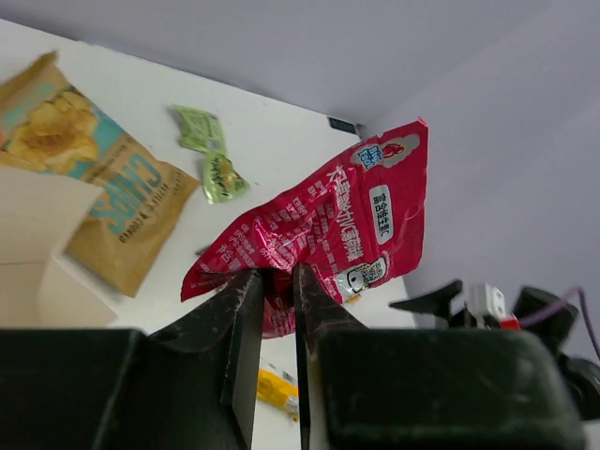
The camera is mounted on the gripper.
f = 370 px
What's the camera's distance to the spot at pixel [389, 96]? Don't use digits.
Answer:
Nine hundred thirty-one millimetres
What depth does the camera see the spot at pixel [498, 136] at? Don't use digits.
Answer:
Eight hundred two millimetres
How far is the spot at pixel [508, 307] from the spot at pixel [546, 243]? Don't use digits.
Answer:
One hundred fifty-six millimetres
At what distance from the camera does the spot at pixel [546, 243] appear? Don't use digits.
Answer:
Seven hundred forty-one millimetres
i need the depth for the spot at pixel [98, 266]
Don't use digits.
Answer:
Four hundred fifty-six millimetres
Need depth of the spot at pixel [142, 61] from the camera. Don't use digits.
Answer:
Six hundred thirty-six millimetres
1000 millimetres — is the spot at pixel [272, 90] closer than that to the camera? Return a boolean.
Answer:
True
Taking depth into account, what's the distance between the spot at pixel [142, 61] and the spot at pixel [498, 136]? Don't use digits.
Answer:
Seven hundred thirty-seven millimetres
